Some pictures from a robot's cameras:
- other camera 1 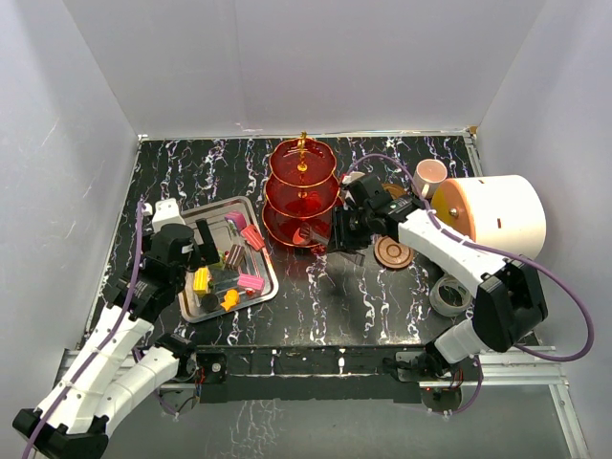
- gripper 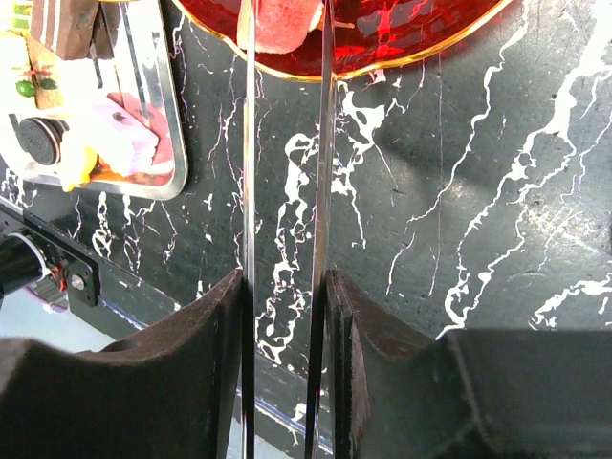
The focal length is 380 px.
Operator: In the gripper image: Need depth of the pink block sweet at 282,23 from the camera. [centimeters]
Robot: about 17.2 cm
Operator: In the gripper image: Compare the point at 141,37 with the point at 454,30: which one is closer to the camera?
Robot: the point at 454,30
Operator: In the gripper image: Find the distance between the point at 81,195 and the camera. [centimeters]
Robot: about 38.5 cm
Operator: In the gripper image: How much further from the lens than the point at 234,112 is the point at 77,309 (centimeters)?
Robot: about 21.8 cm
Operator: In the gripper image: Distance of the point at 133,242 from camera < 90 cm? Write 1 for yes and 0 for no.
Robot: 1
